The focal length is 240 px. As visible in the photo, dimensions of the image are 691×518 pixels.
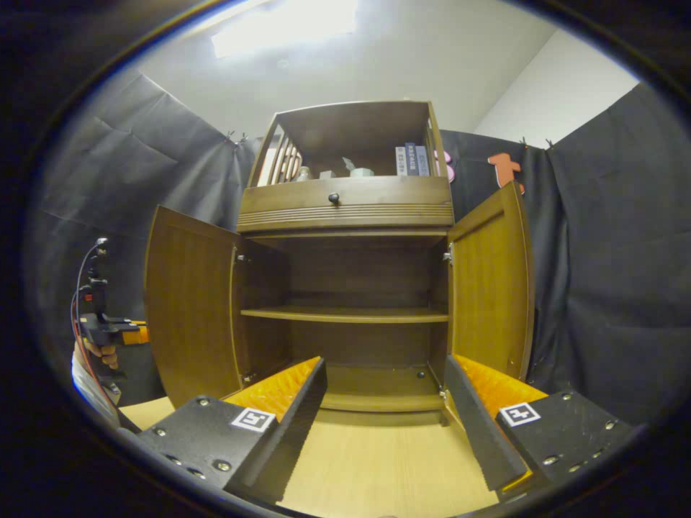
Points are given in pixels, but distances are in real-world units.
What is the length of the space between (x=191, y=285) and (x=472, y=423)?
1.673 ft

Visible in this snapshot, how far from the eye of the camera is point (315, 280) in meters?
0.898

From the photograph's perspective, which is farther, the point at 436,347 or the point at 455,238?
the point at 436,347

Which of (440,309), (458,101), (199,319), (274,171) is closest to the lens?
(199,319)

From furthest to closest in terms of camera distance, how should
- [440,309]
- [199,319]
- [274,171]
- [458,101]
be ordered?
[458,101]
[274,171]
[440,309]
[199,319]

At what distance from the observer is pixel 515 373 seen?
7.47 inches

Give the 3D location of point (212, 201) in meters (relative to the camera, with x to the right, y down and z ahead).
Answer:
(-0.646, -0.310, 0.945)

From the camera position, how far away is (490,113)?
1.821 meters

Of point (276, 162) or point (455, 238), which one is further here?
point (276, 162)

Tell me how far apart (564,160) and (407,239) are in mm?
1259

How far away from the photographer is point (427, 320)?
0.479 m

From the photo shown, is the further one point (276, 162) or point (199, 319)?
point (276, 162)

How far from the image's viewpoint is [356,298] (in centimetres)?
86.5

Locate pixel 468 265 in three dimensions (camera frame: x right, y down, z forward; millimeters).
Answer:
(228, 14, 388)

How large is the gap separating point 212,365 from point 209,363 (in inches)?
0.54

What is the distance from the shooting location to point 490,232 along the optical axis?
0.295 m

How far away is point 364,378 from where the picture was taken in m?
0.696

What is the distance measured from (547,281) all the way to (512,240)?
92.2 cm

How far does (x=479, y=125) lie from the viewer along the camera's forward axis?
212.6 cm

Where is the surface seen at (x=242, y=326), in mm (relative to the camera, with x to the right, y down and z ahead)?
(-289, 205, 564)

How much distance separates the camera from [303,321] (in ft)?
2.873

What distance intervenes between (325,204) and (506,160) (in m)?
1.118

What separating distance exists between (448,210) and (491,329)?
13.52 inches
